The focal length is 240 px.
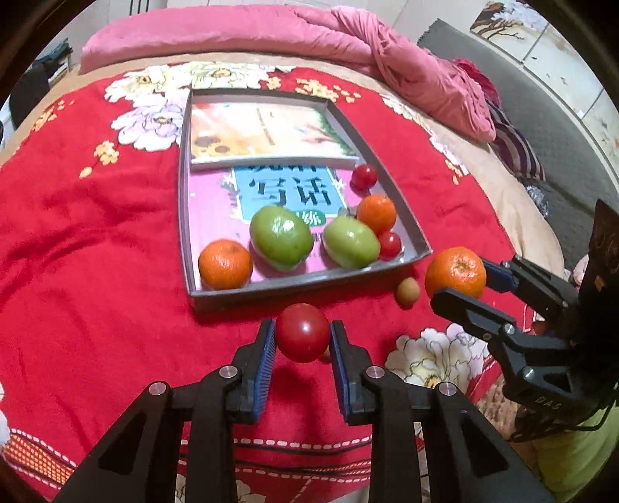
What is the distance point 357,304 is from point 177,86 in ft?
1.36

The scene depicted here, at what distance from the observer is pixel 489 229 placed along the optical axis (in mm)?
349

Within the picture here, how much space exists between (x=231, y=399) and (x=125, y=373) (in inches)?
4.57

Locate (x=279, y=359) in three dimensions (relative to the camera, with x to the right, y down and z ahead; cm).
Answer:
(-1.9, 6.9, 16.4)

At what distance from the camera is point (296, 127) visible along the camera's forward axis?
0.933 ft

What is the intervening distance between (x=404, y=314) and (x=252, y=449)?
0.18m

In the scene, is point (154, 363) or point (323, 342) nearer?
point (323, 342)

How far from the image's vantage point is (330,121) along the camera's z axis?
0.32 meters

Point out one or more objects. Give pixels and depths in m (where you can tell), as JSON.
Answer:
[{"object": "red tomato", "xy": [303, 337], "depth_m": 0.103}, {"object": "small brown fruit", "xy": [407, 290], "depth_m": 0.215}, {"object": "pink quilt", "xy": [348, 35]}]

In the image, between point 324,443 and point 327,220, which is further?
point 327,220

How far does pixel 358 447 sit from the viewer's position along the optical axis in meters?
0.15

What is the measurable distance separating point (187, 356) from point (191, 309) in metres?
0.04

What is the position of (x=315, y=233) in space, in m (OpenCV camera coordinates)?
(0.010, -0.029, 0.221)

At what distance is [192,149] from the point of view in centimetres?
20.9

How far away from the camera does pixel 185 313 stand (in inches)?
6.10

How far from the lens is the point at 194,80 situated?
28.6 cm

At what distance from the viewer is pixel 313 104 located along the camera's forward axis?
32.5 centimetres

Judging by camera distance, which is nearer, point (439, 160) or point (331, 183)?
point (331, 183)
